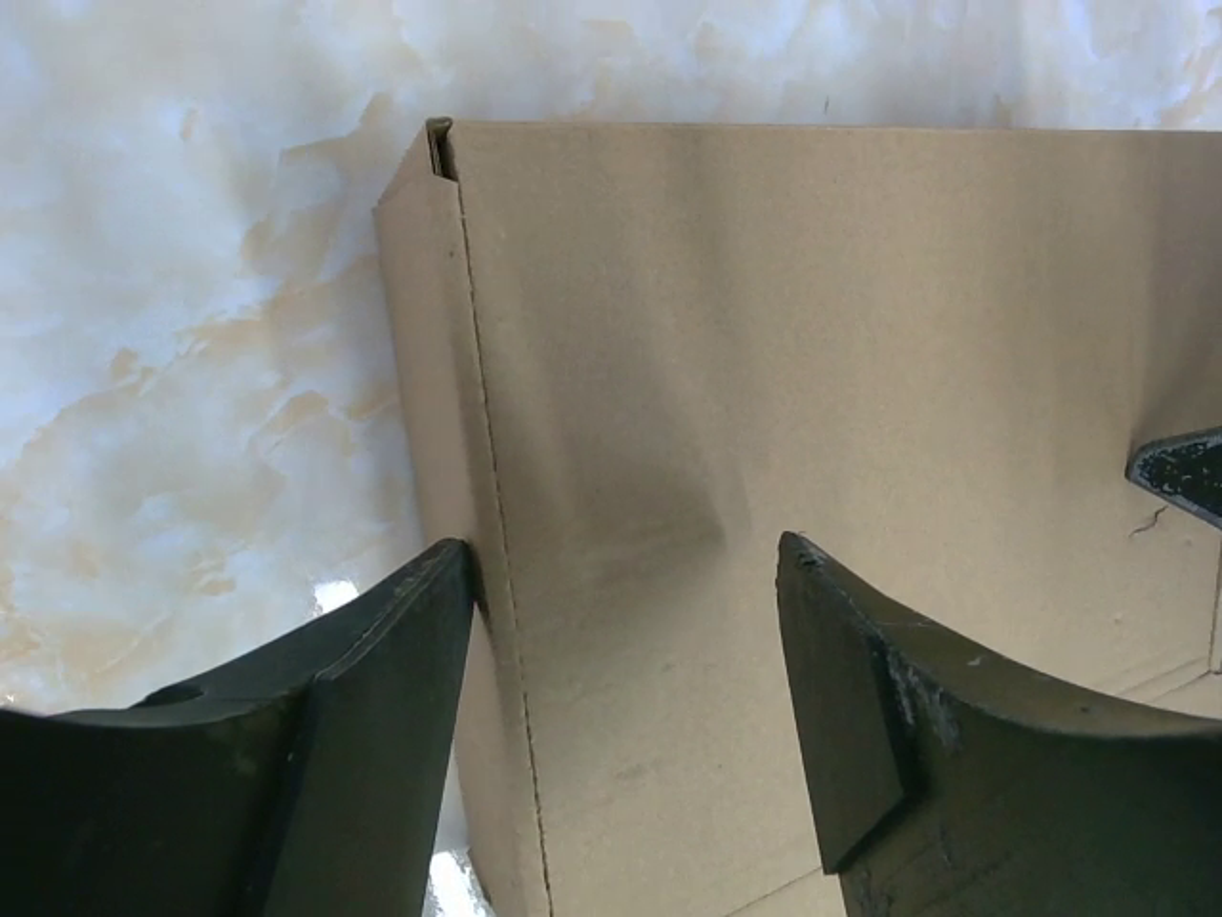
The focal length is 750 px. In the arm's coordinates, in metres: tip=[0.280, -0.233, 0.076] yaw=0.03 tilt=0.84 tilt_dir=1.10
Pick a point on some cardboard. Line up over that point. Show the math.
Cardboard: at (684, 342)
Where the gripper would land: (625, 555)
Offset right in the picture: about 0.013 m
Offset up in the picture: about 0.042 m
Picture right, in the arm's axes = (cos(yaw), sin(yaw)) = (cos(0.03), sin(0.03)) = (1.000, 0.030)
Picture up, in the arm's axes = (-sin(yaw), cos(yaw)) = (-0.030, 1.000)
Move = offset right * picture right + offset up * picture up = 0.013 * (1.000, 0.030) + 0.042 * (-0.030, 1.000) = (0.012, 0.042) m
Goal = tip + move = (0.280, -0.233) + (0.012, 0.042) = (0.292, -0.191) m
Distance to move = sqrt(0.012^2 + 0.042^2) = 0.044 m
Lined up before the move (within 0.02 m)? 0.044 >= 0.02, so no
